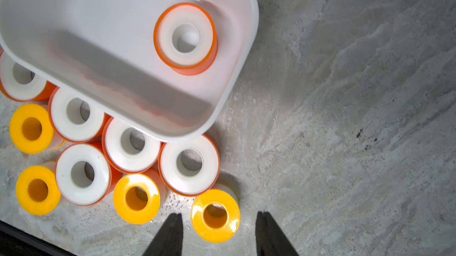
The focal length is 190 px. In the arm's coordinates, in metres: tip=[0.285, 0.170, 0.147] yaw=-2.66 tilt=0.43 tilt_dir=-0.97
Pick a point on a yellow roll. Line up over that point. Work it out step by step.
Yellow roll: pixel (37, 192)
Where the gripper would land: (221, 153)
Gap right in the image ≈ -0.233 m
Gap up in the image ≈ -0.049 m
Image right, in the arm's axes = (cos(yaw), sin(yaw)) = (cos(-2.66), sin(-2.66)) = (-0.886, -0.463)
Image up, in the arm's axes = (-sin(yaw), cos(yaw)) = (0.463, -0.886)
Move = gap right × image right + gap up × image up = -0.233 × (-0.886, -0.463) + (-0.049) × (0.463, -0.886) = (0.184, 0.151) m
Goal = tip + move = (0.285, 0.170) + (0.184, 0.151) = (0.469, 0.321) m
Distance to move = √(0.184² + 0.151²) = 0.238 m
Lined up before the move (within 0.02 m)? 0.238 ≥ 0.02, so no
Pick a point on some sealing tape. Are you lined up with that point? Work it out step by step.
Sealing tape: pixel (33, 136)
Where the gripper would land: (221, 153)
Gap right in the image ≈ -0.237 m
Gap up in the image ≈ 0.018 m
Image right, in the arm's axes = (cos(yaw), sin(yaw)) = (cos(-2.66), sin(-2.66)) = (-0.886, -0.463)
Image up, in the arm's axes = (-sin(yaw), cos(yaw)) = (0.463, -0.886)
Move = gap right × image right + gap up × image up = -0.237 × (-0.886, -0.463) + 0.018 × (0.463, -0.886) = (0.218, 0.094) m
Goal = tip + move = (0.285, 0.170) + (0.218, 0.094) = (0.503, 0.264) m
Distance to move = √(0.218² + 0.094²) = 0.237 m
Lined up (within 0.02 m)? 0.237 ≥ 0.02, so no
